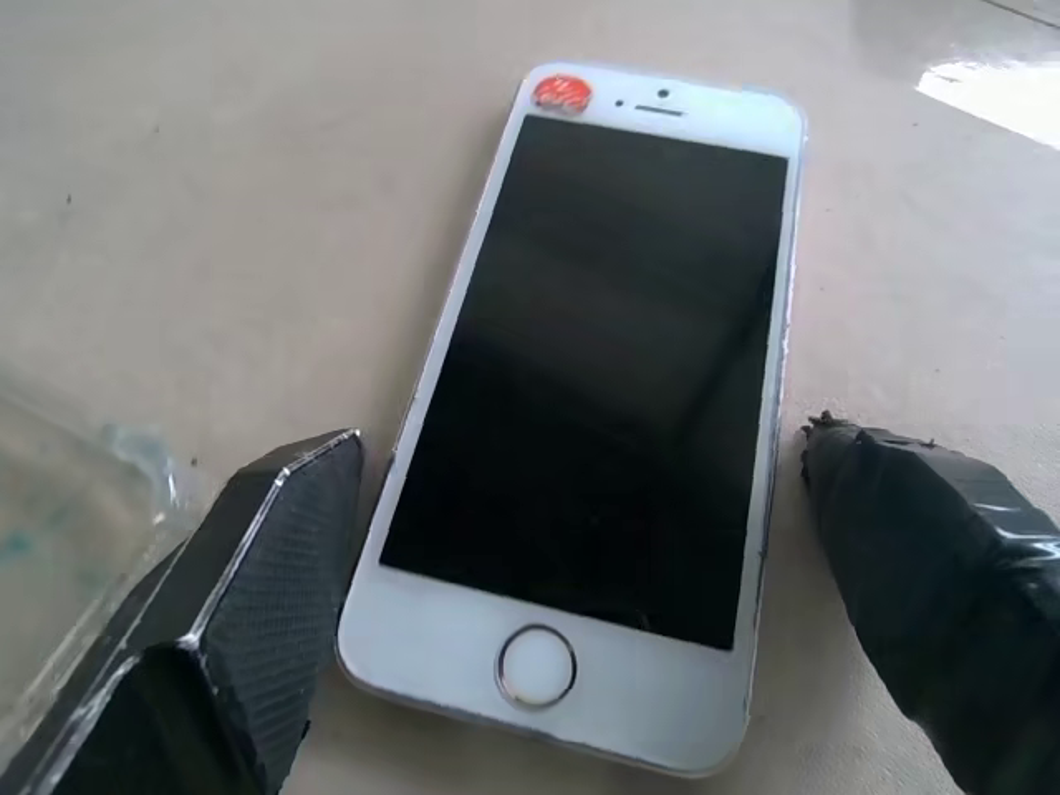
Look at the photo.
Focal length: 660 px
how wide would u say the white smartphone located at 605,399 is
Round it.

About 2 in

